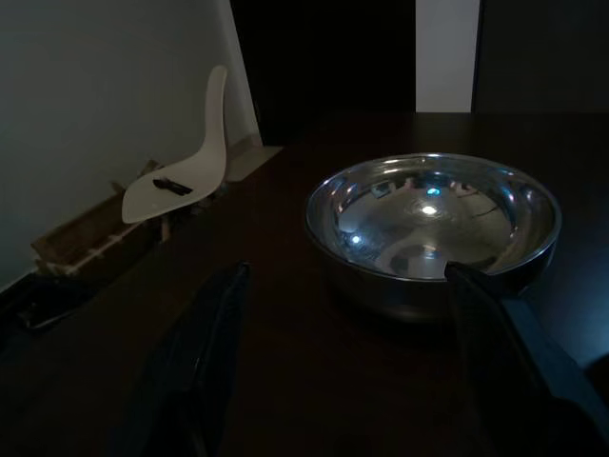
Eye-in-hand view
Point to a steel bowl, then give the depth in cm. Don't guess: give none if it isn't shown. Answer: <432, 223>, 31.2 cm
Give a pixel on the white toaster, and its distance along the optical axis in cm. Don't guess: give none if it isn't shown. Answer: none
